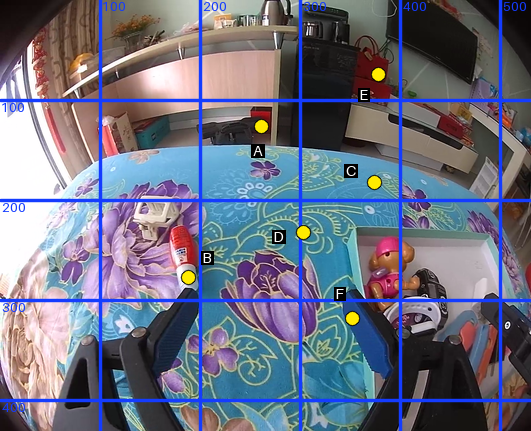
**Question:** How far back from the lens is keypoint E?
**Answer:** 87.5 centimeters from the camera.

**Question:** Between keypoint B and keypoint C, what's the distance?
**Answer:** Somewhere around 28.6 centimeters.

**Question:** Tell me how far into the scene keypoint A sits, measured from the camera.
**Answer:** Close to 119.9 centimeters.

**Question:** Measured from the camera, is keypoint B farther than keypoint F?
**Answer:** Yes

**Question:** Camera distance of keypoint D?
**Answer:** It's 22.4 centimeters away.

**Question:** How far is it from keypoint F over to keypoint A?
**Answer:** Approximately 133.6 centimeters.

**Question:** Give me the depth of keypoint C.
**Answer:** It's about 27.9 centimeters away.

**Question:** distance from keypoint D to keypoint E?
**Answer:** approx 139.5 centimeters

